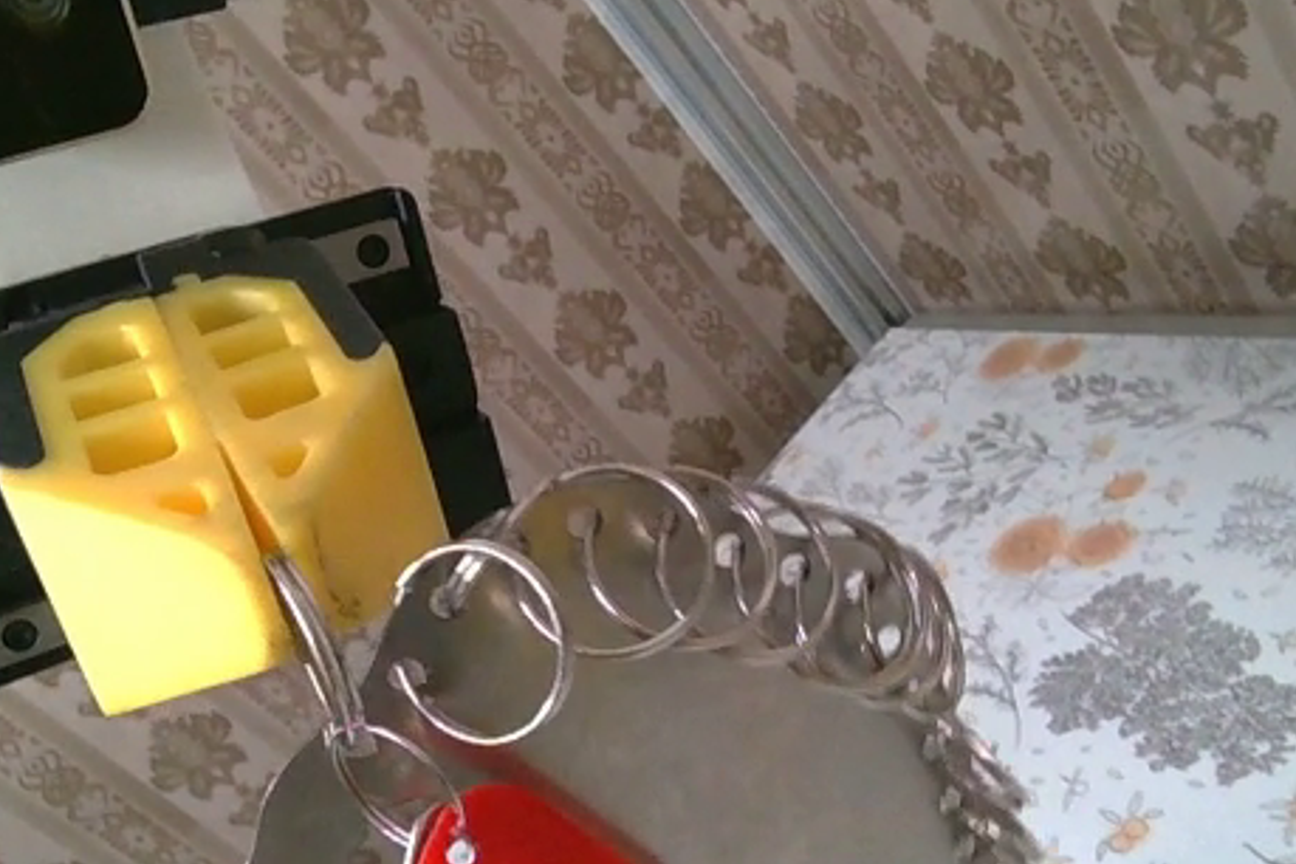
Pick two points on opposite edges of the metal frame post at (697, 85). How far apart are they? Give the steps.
Physical size ≈ 5.3 cm
Edges: (669, 107), (730, 60)
Size in the image = √((730 − 669)² + (107 − 60)²) = 77 px
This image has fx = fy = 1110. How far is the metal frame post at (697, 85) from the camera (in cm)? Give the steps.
Depth = focal length × physical size / size in the image = 1110 × 5.3 / 77 = 76.4 cm
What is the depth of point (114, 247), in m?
0.185
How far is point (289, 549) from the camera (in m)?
0.120
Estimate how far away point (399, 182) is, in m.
0.765
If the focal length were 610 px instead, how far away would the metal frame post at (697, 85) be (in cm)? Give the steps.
Depth = focal length × physical size / size in the image = 610 × 5.3 / 77 = 42.0 cm
